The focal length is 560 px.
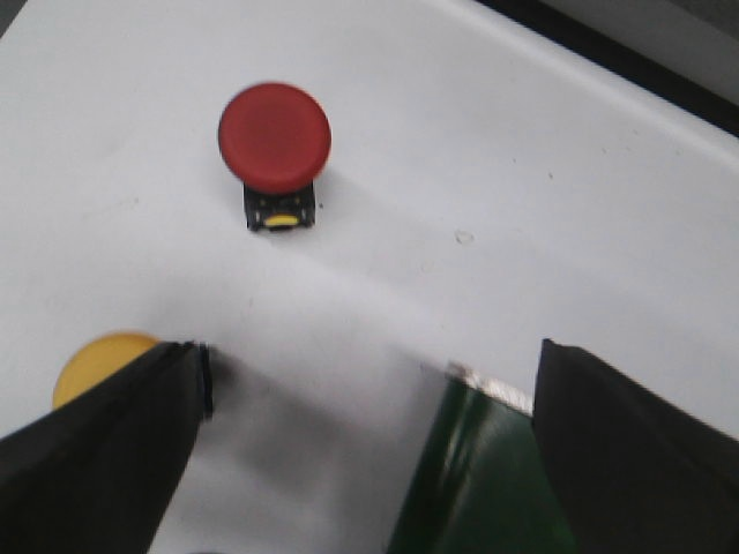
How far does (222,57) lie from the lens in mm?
275

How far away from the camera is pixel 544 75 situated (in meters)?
0.296

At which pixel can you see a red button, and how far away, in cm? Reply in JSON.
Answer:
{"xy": [275, 137], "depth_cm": 19.5}

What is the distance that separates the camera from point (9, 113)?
0.256 meters

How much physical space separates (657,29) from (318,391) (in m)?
0.234

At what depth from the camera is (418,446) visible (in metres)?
0.251

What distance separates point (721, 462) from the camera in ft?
0.231

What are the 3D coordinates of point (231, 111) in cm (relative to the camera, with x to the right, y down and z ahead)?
(-4.8, -4.8, 19.6)

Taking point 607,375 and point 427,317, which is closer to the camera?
point 607,375

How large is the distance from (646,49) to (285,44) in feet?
0.596

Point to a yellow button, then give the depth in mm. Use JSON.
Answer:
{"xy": [98, 361], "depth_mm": 172}

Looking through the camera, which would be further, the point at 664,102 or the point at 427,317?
the point at 664,102

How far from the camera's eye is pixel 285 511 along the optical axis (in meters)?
0.240

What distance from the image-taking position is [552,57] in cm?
29.9

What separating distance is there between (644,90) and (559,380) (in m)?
0.249

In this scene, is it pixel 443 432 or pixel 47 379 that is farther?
pixel 47 379

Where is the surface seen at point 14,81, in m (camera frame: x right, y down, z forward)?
(-0.162, -0.077, 0.259)

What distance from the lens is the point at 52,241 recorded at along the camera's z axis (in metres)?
0.248

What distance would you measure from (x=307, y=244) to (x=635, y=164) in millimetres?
173
